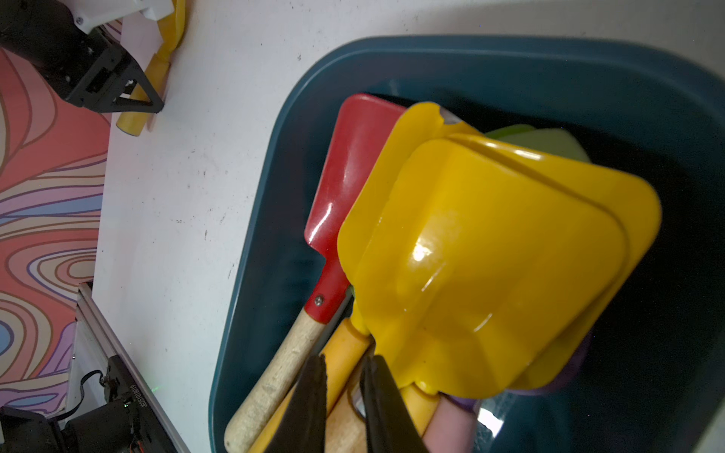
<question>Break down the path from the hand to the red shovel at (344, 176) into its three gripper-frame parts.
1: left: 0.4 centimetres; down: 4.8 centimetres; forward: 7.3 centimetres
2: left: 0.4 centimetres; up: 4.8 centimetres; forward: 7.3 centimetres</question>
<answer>2: left: 0.4 centimetres; up: 4.8 centimetres; forward: 7.3 centimetres</answer>
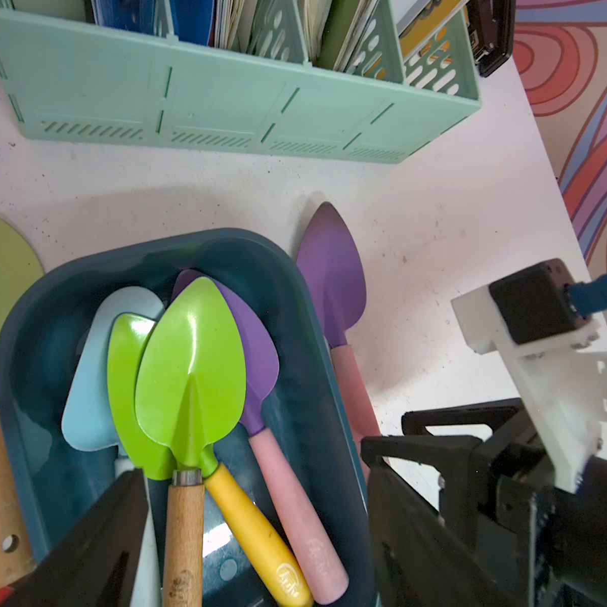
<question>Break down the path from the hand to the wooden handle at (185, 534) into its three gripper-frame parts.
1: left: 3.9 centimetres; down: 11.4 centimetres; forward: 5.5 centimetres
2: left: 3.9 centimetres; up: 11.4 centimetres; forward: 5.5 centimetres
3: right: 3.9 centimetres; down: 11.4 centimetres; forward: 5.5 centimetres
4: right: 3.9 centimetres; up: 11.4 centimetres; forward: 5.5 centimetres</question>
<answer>1: left: 3.9 centimetres; down: 11.4 centimetres; forward: 5.5 centimetres</answer>
